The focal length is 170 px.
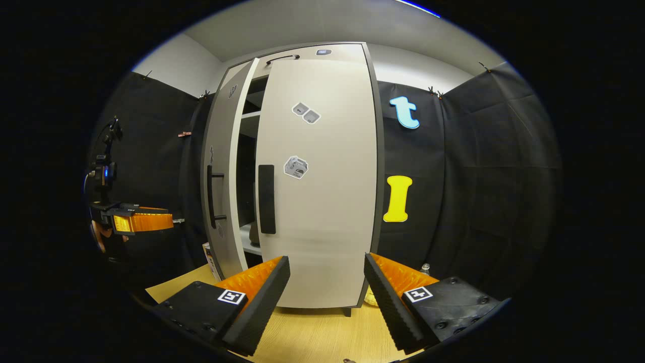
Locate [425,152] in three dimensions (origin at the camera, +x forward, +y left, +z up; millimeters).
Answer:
(897, -680, 251)

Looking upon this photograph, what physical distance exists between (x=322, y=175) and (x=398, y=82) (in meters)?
1.275

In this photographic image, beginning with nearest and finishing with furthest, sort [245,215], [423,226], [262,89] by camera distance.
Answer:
[262,89], [245,215], [423,226]

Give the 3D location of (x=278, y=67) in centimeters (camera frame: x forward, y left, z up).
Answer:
(34.1, 13.3, 39.8)

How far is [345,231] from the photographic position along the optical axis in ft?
1.195

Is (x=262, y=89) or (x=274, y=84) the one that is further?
(x=262, y=89)

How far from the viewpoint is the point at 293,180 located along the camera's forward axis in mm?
360

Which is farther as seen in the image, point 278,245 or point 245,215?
point 245,215

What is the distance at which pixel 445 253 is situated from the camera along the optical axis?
0.790m

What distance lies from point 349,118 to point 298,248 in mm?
378

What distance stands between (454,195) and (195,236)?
196.1 cm

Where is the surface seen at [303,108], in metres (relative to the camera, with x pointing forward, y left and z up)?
(0.349, 0.050, 0.213)

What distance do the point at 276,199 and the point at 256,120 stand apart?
1.093 ft

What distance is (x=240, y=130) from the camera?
1.839 ft

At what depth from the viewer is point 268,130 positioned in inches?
13.92

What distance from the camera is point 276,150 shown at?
0.356 metres

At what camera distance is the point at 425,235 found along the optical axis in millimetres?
910

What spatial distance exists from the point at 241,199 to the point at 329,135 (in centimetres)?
49.8

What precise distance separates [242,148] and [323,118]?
1.477 feet

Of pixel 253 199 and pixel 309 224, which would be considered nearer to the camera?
pixel 309 224

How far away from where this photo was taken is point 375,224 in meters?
0.360

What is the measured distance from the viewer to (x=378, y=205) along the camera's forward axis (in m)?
0.358

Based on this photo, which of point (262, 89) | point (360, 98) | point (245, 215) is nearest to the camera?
point (360, 98)
